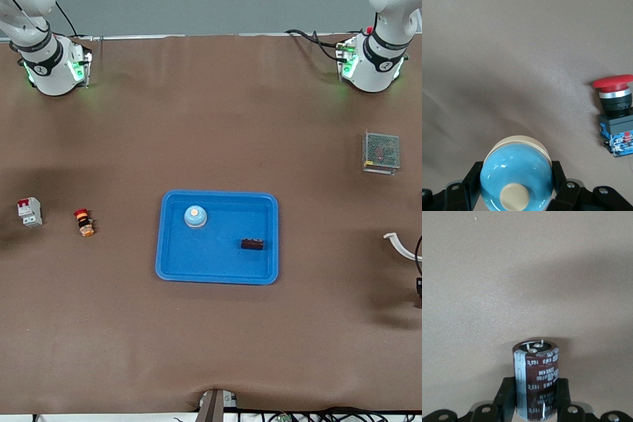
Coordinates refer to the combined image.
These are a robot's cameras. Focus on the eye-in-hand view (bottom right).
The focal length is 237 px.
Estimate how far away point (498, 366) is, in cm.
18.1
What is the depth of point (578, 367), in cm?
17.7
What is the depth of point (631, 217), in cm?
16.6
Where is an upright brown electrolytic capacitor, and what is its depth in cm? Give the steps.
Location: (536, 378)
Edges: (536, 339), (536, 421)
Size in the image = 421 - 339 = 82 px
True size ≈ 5.3 cm
Distance = focal length * true size / size in the image = 237 * 5.3 / 82 = 15.3 cm
